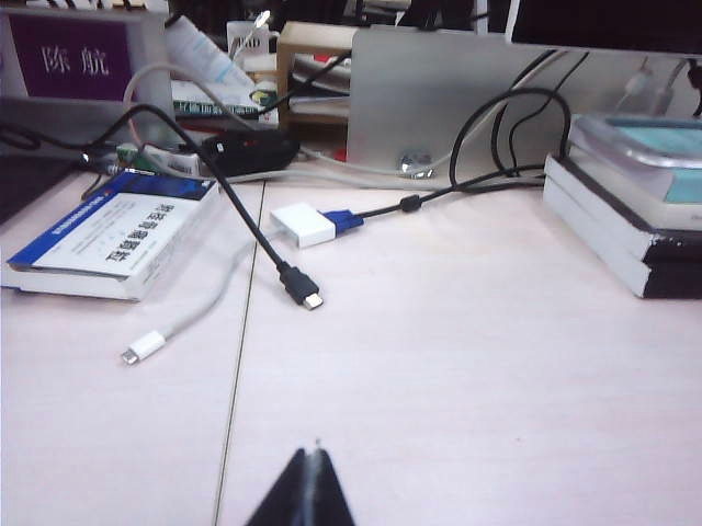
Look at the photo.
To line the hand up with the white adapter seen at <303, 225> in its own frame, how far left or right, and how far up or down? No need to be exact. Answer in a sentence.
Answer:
It's 5 cm to the left and 11 cm down.
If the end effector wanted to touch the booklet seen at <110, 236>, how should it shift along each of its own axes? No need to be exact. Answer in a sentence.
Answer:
The hand-frame displacement from the fingertips to the booklet seen at <110, 236> is 19 cm to the left, 9 cm down and 29 cm forward.
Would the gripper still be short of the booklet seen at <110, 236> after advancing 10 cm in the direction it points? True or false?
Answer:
True
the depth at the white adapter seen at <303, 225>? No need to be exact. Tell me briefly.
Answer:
Close to 46 cm.
